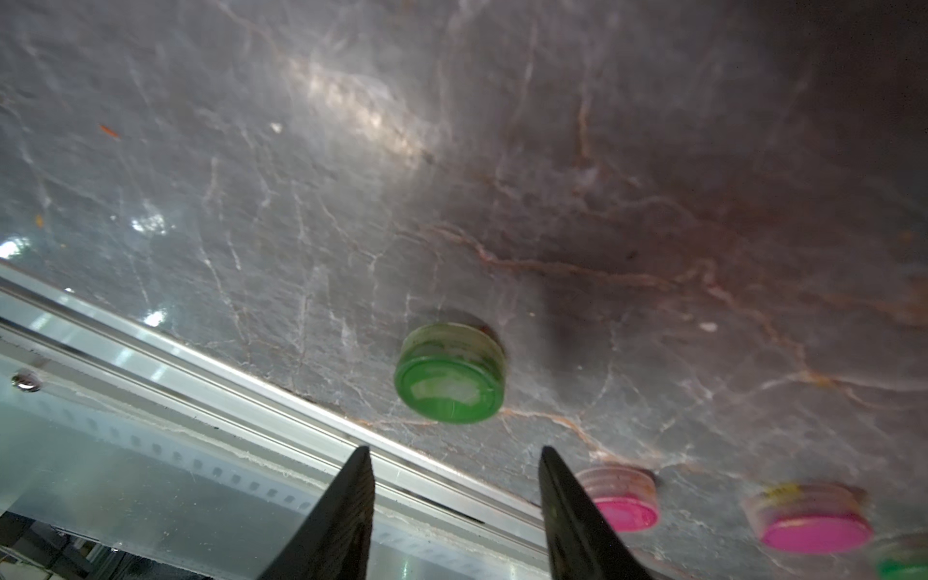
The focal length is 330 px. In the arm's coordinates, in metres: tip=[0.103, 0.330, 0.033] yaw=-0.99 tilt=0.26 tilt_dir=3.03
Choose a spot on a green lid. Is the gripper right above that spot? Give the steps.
Green lid: at (451, 374)
Where the gripper would land: (467, 425)
Offset right in the image ≈ -0.005 m
Offset up in the image ≈ 0.023 m
Image right, in the arm's axes = (cos(yaw), sin(yaw)) = (cos(-0.99), sin(-0.99)) = (0.549, -0.836)
Image up, in the arm's axes = (-sin(yaw), cos(yaw)) = (0.836, 0.549)
Move = offset right × image right + offset up × image up = -0.005 × (0.549, -0.836) + 0.023 × (0.836, 0.549) = (0.016, 0.017) m
Target = tip + move = (0.103, 0.330) + (0.016, 0.017) = (0.119, 0.347) m
Distance to move = √(0.016² + 0.017²) = 0.023 m
Lined up (within 0.02 m)? 0.023 ≥ 0.02, so no
